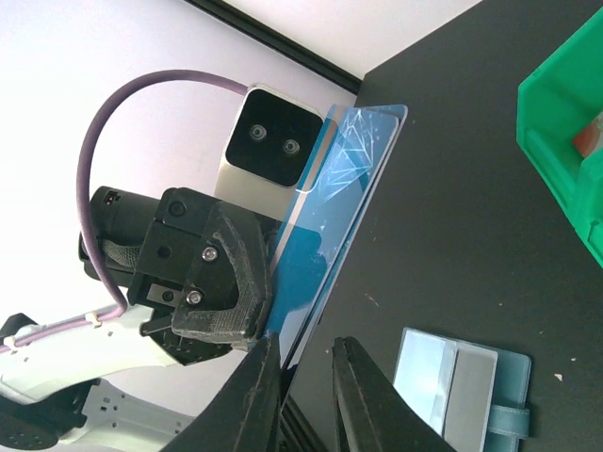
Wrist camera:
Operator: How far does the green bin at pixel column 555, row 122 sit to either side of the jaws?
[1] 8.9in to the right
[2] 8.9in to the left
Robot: 1
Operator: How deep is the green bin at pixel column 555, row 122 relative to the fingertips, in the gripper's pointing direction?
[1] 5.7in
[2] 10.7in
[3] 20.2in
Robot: 2
